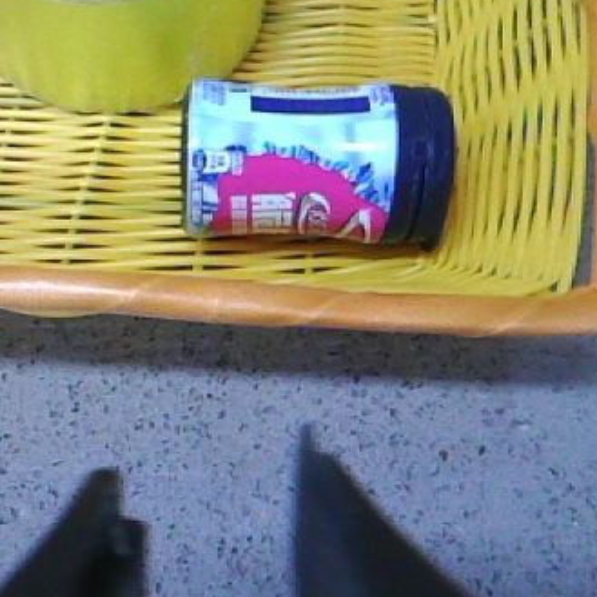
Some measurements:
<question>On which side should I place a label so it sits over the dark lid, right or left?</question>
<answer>Right</answer>
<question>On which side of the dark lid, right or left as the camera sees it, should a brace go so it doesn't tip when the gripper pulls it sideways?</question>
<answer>Left</answer>
